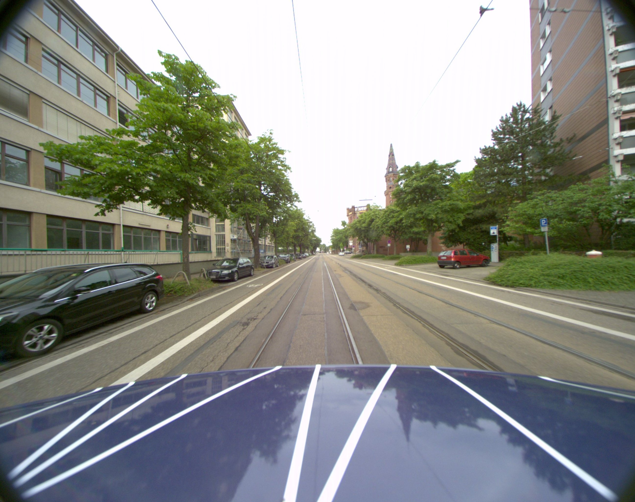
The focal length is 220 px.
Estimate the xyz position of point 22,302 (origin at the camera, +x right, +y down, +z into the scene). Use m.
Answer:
(-5.51, 0.91, 4.15)

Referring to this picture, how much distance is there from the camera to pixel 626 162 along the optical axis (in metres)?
15.2

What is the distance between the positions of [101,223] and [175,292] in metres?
17.7

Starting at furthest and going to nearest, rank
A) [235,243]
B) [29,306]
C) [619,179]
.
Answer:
[235,243] > [619,179] > [29,306]

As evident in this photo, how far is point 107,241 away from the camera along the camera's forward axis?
2555 centimetres

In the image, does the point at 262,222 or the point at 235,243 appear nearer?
the point at 262,222

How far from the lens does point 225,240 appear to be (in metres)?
38.2

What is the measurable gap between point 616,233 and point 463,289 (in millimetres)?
11903

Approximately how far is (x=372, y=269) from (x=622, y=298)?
12.8 metres

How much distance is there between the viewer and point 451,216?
22375mm

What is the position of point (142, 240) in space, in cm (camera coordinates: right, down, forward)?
(-1887, -139, 2389)

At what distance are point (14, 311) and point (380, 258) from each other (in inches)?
1502

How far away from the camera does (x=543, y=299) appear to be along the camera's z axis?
7156 mm

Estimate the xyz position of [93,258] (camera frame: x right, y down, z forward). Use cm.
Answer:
(-1865, 42, 1850)

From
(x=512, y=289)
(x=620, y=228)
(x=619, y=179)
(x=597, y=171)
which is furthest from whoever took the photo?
(x=597, y=171)

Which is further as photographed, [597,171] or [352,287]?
[597,171]

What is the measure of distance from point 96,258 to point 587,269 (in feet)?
99.0

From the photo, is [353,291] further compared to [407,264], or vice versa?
[407,264]

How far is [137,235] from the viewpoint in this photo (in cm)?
2681

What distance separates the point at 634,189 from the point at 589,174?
7294 millimetres

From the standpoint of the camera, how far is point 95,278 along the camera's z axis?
16.9 ft

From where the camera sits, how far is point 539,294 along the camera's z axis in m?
7.65

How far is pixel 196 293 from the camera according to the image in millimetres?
9260
